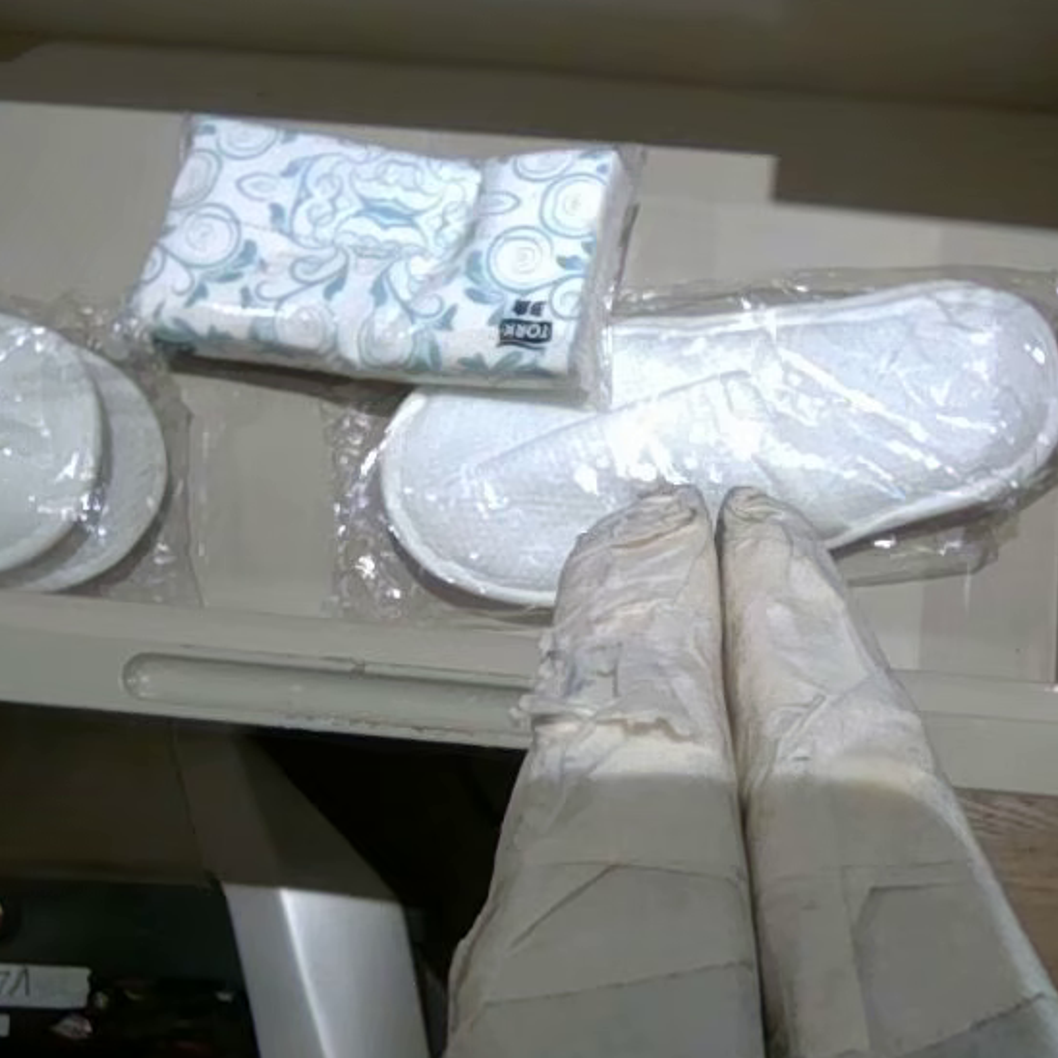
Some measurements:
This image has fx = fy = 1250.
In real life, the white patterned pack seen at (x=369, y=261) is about 188 mm long.
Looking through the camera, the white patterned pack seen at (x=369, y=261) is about 496 mm away.
